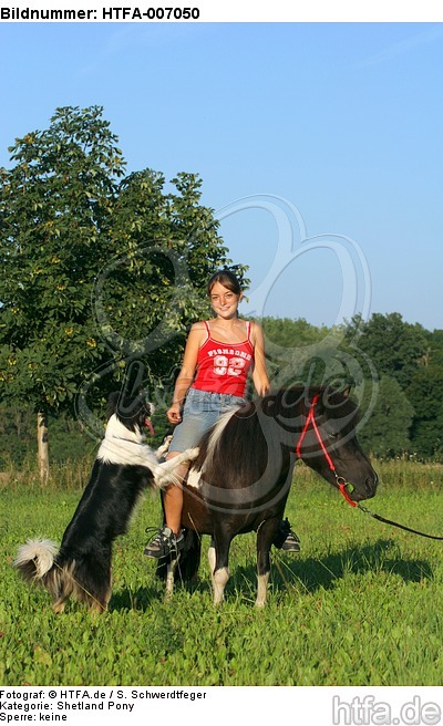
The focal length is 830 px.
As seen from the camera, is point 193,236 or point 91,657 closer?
point 91,657

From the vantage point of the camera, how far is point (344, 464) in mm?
6406

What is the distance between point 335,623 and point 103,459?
7.11ft

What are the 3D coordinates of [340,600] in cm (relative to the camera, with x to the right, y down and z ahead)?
(101, 202, 704)

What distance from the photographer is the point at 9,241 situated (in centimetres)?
2188

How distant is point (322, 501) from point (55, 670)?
12277 mm

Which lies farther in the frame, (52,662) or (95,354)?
(95,354)

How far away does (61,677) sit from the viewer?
4.89m

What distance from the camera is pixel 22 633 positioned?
5.81 metres

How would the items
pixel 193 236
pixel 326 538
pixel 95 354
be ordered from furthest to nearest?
1. pixel 193 236
2. pixel 95 354
3. pixel 326 538

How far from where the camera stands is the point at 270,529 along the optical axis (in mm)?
6676

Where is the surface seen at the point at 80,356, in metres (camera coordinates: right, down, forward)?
(-3.50, -0.15, 20.45)

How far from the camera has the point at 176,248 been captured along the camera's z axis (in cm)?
2377

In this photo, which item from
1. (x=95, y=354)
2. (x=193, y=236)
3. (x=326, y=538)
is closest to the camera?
(x=326, y=538)

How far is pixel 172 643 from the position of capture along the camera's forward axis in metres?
5.42

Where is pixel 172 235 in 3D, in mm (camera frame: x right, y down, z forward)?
(-1373, -3565, 23016)

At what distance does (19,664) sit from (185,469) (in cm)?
215

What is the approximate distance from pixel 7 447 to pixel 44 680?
198 ft

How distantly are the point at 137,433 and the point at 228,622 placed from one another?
162 centimetres

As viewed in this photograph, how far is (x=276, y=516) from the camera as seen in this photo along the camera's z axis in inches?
262

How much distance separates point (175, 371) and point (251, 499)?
15.6 m

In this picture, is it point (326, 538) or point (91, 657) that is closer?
point (91, 657)

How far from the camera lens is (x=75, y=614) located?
20.6 feet
